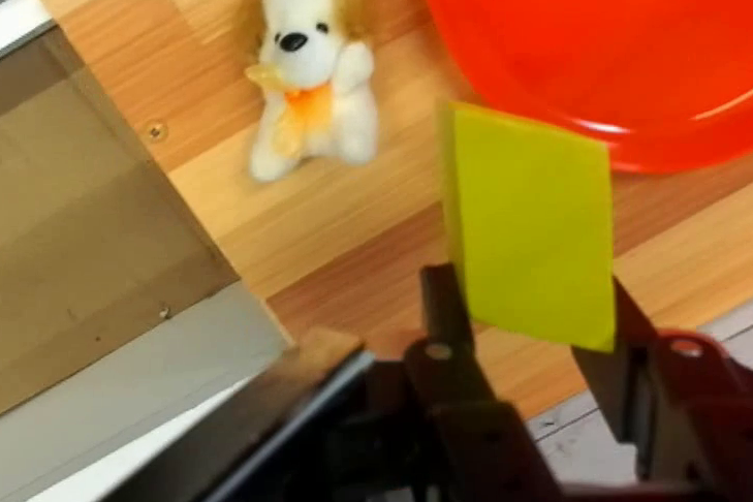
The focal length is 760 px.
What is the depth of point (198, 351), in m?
0.352
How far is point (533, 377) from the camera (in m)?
0.315
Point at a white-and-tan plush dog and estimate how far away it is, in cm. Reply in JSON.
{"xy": [312, 84], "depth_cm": 22.6}
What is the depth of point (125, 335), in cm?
39.0
